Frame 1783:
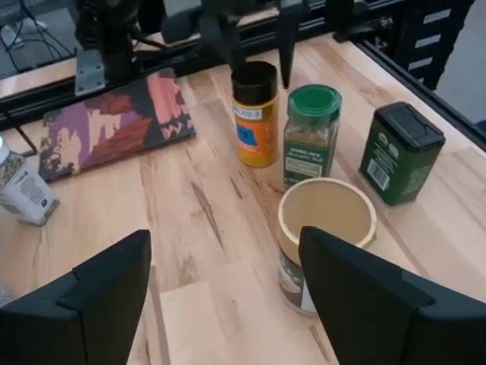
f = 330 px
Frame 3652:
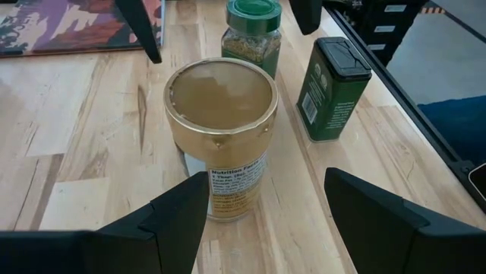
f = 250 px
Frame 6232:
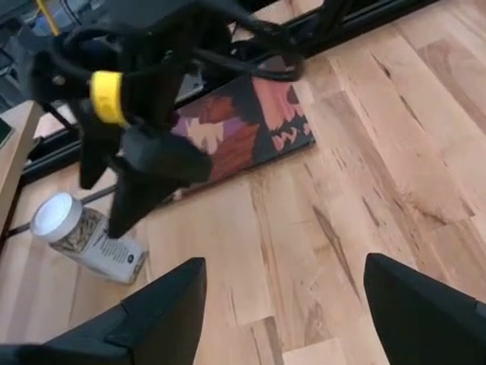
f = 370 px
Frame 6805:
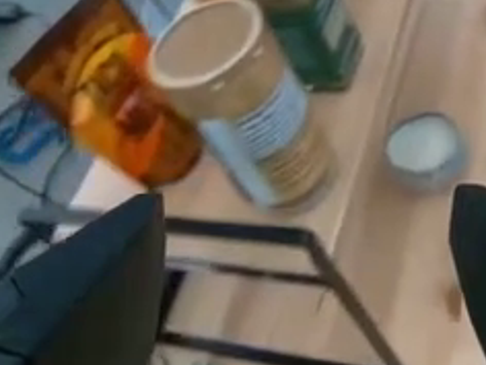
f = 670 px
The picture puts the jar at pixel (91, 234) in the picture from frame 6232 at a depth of 0.33 metres.
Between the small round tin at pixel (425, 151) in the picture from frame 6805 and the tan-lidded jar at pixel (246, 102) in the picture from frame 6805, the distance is 0.24 metres.
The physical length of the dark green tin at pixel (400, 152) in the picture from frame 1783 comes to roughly 0.09 metres.
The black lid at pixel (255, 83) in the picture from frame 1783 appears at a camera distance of 0.30 metres.
